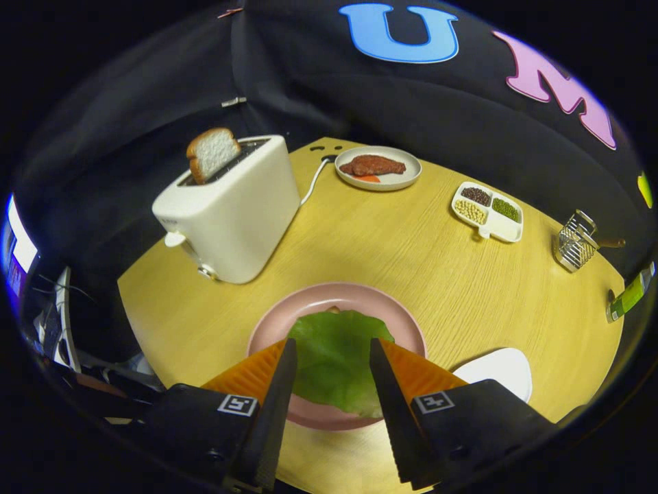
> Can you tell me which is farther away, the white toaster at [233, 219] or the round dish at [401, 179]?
The round dish
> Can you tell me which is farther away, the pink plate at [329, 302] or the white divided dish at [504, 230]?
The white divided dish
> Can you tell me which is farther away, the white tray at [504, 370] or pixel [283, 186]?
Pixel [283, 186]
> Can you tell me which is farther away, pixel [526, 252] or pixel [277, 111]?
Pixel [277, 111]
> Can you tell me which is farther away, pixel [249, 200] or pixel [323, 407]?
Pixel [249, 200]
